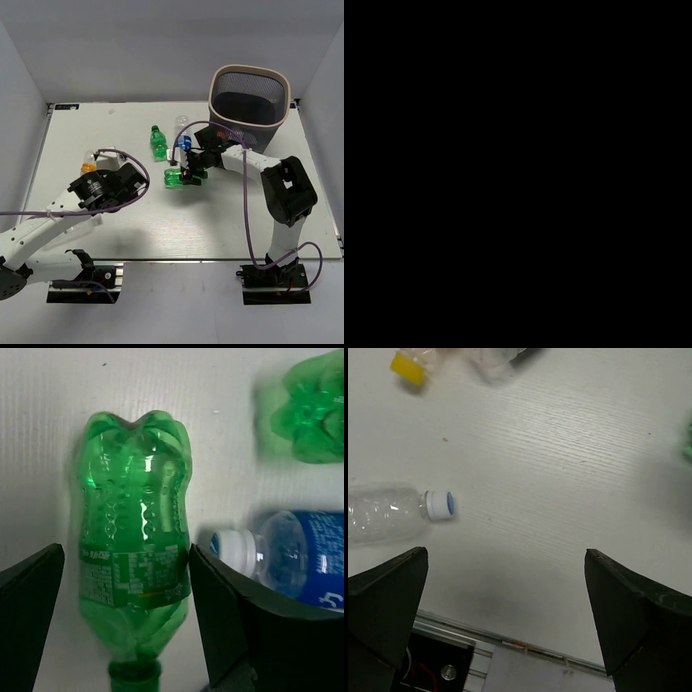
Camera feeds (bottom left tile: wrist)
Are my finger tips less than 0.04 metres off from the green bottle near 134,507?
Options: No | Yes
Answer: Yes
